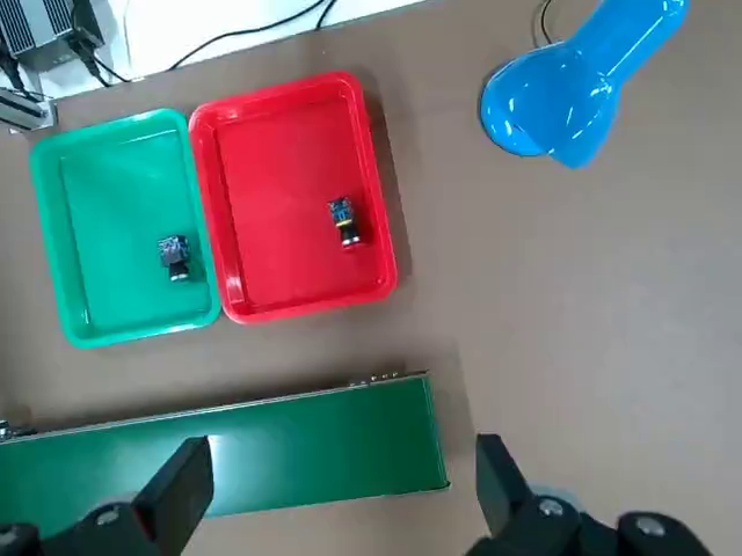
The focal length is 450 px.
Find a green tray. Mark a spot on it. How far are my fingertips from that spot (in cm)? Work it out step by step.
Where the fingertips would meet: at (348, 437), depth ≈ 15.6 cm
Green tray: at (117, 190), depth ≈ 70.6 cm
Ahead = object depth - fingertip depth = 70.6 - 15.6 = 55.0 cm
Right of the fingertips ≈ -39.5 cm
Down from the fingertips ≈ -19.7 cm
Distance = √(ahead² + right² + down²) = √(55.0² + (-39.5)² + (-19.7)²) = 70.5 cm
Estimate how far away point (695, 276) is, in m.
0.622
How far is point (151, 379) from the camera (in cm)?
71.3
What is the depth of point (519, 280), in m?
0.648
